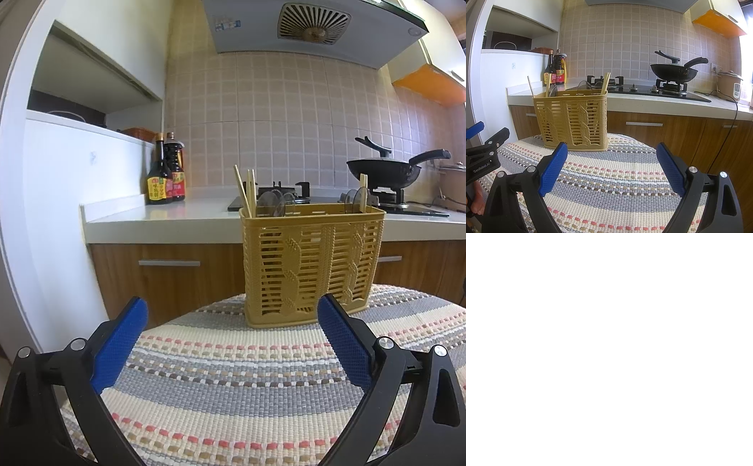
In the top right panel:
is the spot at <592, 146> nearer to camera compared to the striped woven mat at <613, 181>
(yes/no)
no
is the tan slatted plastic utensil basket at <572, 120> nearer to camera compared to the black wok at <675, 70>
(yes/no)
yes
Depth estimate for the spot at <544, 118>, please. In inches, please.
The spot at <544, 118> sits 10.9 inches from the camera.
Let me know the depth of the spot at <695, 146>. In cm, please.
Looking through the camera, the spot at <695, 146> is about 47.2 centimeters away.
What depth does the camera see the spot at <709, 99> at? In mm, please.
The spot at <709, 99> is at a depth of 553 millimeters.
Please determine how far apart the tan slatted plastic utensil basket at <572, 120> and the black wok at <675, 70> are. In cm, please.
The black wok at <675, 70> lies at a distance from the tan slatted plastic utensil basket at <572, 120> of about 56.6 centimeters.
